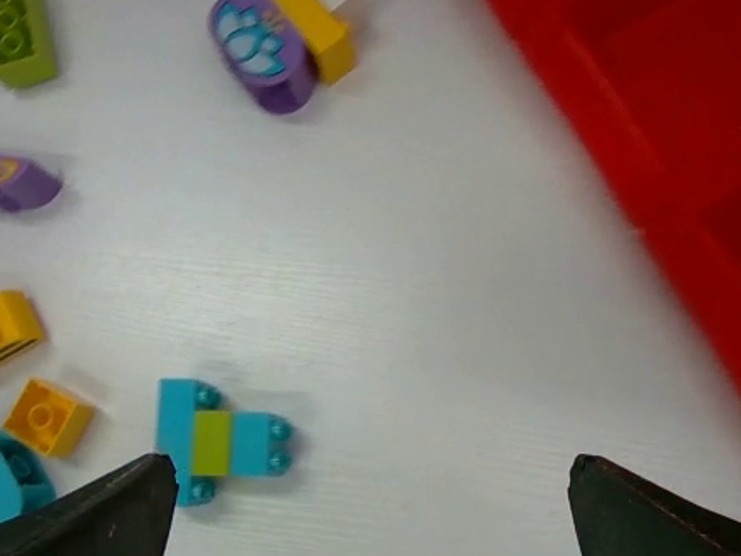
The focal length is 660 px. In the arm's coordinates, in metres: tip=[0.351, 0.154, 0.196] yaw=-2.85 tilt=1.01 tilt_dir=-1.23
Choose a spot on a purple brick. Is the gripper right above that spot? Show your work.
Purple brick: pixel (264, 49)
Going straight down, the gripper lands at: (408, 474)
Offset right in the picture: about -0.071 m
Offset up in the picture: about 0.224 m
Picture right, in the arm's axes = (cos(yaw), sin(yaw)) = (cos(-2.85), sin(-2.85)) = (-0.958, -0.287)
Picture up, in the arm's axes = (-sin(yaw), cos(yaw)) = (0.287, -0.958)
Move = offset right * picture right + offset up * picture up = -0.071 * (-0.958, -0.287) + 0.224 * (0.287, -0.958) = (0.132, -0.194) m
Target = tip + move = (0.351, 0.154) + (0.132, -0.194) = (0.483, -0.040) m
Length of the move = sqrt(0.132^2 + (-0.194)^2) = 0.235 m
Lined up (within 0.02 m)? 0.235 >= 0.02, so no
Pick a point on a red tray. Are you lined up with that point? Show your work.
Red tray: pixel (736, 104)
Going straight down, the gripper lands at: (408, 474)
Offset right in the picture: about 0.179 m
Offset up in the picture: about 0.194 m
Picture right, in the arm's axes = (cos(yaw), sin(yaw)) = (cos(-2.85), sin(-2.85)) = (-0.958, -0.287)
Picture up, in the arm's axes = (-sin(yaw), cos(yaw)) = (0.287, -0.958)
Move = offset right * picture right + offset up * picture up = 0.179 * (-0.958, -0.287) + 0.194 * (0.287, -0.958) = (-0.116, -0.237) m
Target = tip + move = (0.351, 0.154) + (-0.116, -0.237) = (0.235, -0.083) m
Length of the move = sqrt((-0.116)^2 + (-0.237)^2) = 0.264 m
Lined up (within 0.02 m)? 0.264 >= 0.02, so no
